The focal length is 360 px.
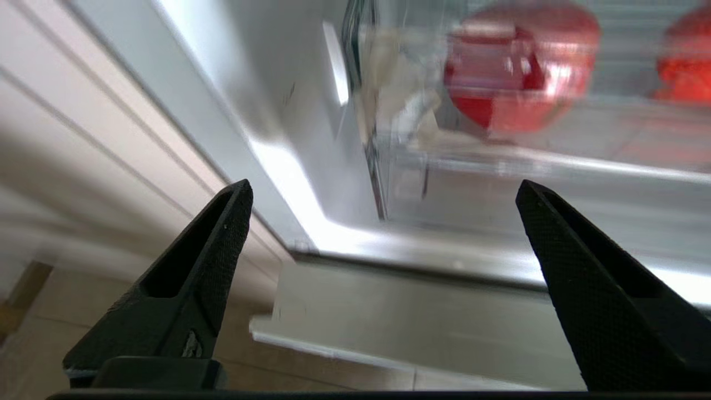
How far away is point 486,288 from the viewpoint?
0.845ft

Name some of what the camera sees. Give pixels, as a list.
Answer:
- fridge drawer (500, 160)
- red fruit (516, 61)

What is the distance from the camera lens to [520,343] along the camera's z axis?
242 millimetres

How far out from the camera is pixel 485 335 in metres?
0.247

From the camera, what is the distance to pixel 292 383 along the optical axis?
0.875 meters

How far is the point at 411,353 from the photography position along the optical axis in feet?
0.824
